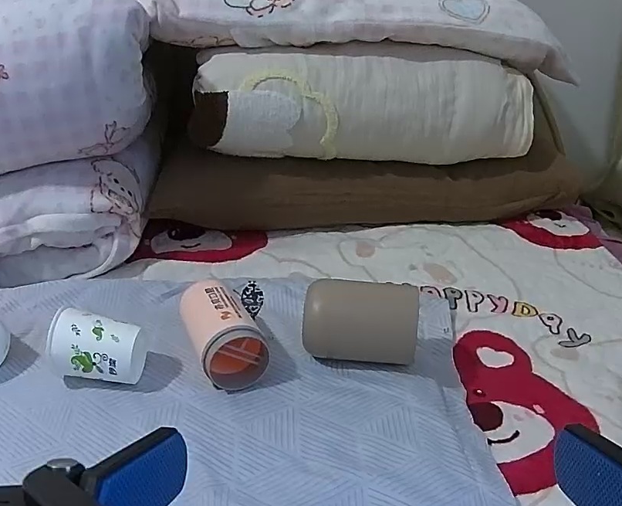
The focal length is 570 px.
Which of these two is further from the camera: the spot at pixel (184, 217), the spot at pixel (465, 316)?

The spot at pixel (184, 217)

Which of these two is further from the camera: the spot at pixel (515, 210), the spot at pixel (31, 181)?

The spot at pixel (515, 210)

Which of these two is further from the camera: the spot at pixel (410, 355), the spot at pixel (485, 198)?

The spot at pixel (485, 198)

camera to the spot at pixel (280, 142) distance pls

Approx. 0.769 m

